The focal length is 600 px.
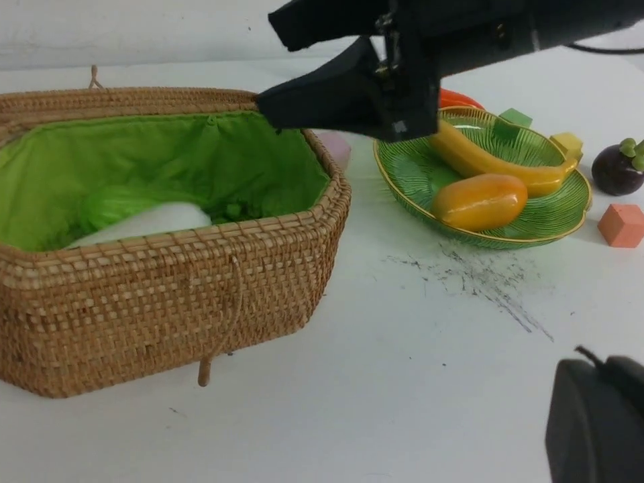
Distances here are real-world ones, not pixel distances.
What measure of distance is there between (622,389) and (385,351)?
423mm

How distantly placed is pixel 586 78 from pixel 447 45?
32.21 inches

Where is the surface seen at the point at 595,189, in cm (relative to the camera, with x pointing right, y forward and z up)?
(34.0, 73.7, 6.5)

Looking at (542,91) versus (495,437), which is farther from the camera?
(542,91)

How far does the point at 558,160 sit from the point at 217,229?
46.4cm

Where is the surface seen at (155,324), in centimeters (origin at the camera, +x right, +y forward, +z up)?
(-11.4, 42.7, -5.7)

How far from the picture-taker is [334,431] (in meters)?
0.45

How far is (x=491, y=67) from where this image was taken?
0.97m

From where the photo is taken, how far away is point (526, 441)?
470 mm

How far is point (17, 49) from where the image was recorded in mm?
722

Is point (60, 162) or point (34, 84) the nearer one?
point (60, 162)

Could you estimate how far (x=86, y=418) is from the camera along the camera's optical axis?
1.395ft

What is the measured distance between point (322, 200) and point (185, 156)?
15.0 centimetres

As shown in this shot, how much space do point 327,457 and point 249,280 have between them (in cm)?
14.1

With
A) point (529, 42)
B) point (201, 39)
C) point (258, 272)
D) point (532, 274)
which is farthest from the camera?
point (201, 39)

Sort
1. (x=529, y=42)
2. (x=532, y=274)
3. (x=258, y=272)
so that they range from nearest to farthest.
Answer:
(x=529, y=42), (x=258, y=272), (x=532, y=274)

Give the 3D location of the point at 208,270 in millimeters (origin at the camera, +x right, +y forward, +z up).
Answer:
(-75, 407, -19)

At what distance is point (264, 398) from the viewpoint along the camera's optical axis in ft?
1.52

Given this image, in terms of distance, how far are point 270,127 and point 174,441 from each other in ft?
0.84

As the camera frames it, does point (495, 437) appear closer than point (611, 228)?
Yes

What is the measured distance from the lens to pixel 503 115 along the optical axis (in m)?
0.75

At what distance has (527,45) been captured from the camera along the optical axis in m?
0.30

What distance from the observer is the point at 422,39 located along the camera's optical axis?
311mm
